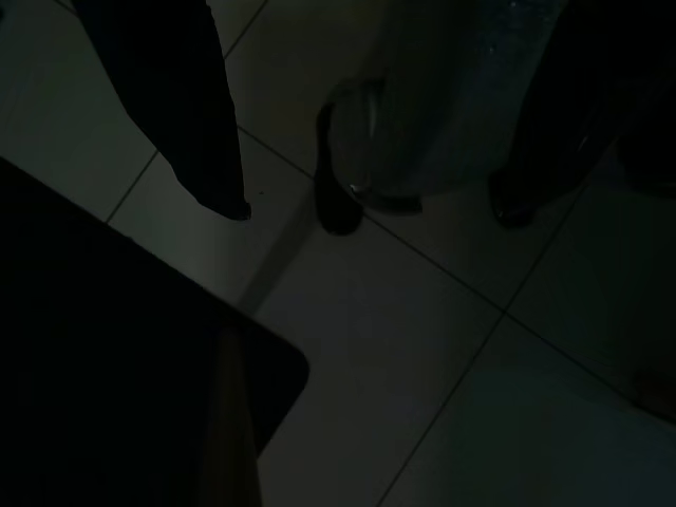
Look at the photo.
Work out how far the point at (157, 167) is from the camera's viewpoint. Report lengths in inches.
24.1 in
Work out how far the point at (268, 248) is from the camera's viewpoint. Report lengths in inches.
24.6 in
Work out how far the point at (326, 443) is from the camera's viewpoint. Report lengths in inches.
25.4 in
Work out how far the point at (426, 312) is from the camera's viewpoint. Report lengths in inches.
25.3 in
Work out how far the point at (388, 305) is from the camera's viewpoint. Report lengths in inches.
25.1 in
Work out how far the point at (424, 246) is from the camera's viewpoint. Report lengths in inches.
25.1 in
